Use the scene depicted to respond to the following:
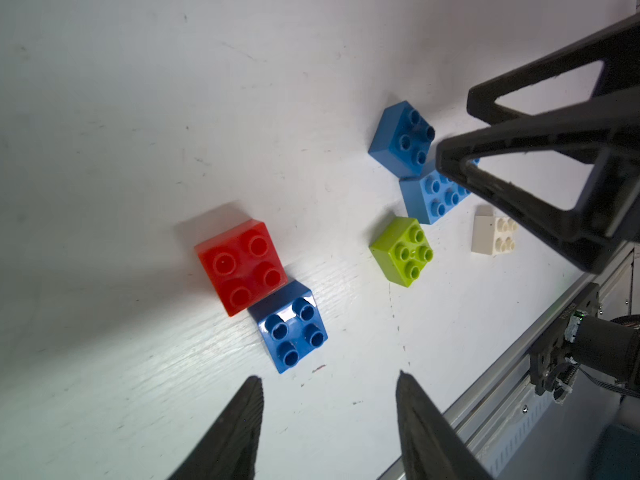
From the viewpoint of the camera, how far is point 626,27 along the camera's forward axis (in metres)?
0.116

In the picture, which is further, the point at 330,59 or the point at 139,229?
the point at 330,59

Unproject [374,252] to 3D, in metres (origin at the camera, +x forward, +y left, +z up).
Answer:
(0.178, -0.037, -0.008)

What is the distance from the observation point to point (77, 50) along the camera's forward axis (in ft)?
0.337

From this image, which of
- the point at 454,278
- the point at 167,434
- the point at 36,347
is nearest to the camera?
the point at 36,347

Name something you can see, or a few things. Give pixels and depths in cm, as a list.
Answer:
- red brick [241,265]: 12.3 cm
- dark blue brick [291,328]: 13.9 cm

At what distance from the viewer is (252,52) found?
5.10 inches

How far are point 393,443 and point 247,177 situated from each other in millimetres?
221

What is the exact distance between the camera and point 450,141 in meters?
0.135

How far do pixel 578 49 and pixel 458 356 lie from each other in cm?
22.6

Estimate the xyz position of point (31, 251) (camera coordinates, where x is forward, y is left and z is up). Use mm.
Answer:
(104, 106, -4)

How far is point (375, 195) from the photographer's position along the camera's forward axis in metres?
0.177

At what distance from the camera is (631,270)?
1.646 feet

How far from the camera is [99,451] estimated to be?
0.401 ft

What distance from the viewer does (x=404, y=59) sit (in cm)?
17.3

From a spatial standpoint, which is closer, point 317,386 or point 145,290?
point 145,290

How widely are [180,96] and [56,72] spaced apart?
0.128 ft

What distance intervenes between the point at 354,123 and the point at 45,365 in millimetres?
178
